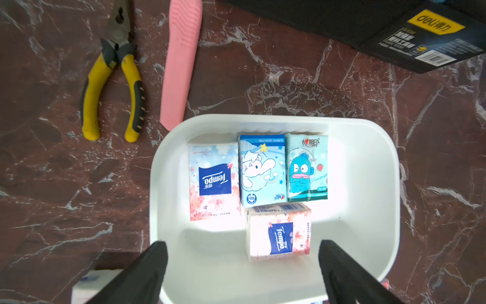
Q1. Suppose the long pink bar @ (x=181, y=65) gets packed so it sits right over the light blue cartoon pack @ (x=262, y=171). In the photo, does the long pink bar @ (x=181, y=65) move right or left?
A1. right

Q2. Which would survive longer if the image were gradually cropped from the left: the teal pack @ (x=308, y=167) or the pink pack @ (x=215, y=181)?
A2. the teal pack

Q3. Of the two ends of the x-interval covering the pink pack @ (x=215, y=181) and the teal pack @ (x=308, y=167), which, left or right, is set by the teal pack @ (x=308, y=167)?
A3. right

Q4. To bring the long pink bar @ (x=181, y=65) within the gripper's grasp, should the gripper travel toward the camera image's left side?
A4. yes

